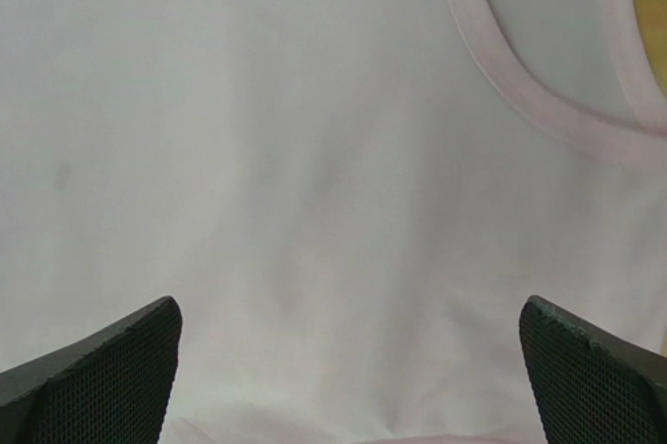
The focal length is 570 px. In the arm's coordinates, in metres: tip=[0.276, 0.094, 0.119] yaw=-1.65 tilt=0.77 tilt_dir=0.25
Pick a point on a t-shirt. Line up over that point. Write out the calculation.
T-shirt: pixel (320, 126)
Going straight down, the gripper lands at: (430, 237)
Error right in the picture ≈ -0.051 m
Error up in the picture ≈ 0.049 m
Picture right, in the arm's axes = (cos(yaw), sin(yaw)) = (cos(-1.65), sin(-1.65)) = (-0.079, -0.997)
Picture up, in the arm's axes = (-sin(yaw), cos(yaw)) = (0.997, -0.079)
Move = error right * picture right + error up * picture up = -0.051 * (-0.079, -0.997) + 0.049 * (0.997, -0.079) = (0.053, 0.047) m
Target = tip + move = (0.276, 0.094) + (0.053, 0.047) = (0.329, 0.141) m
Length of the move = sqrt(0.053^2 + 0.047^2) = 0.071 m
Lined up to begin with (within 0.02 m)? 0.071 >= 0.02, so no
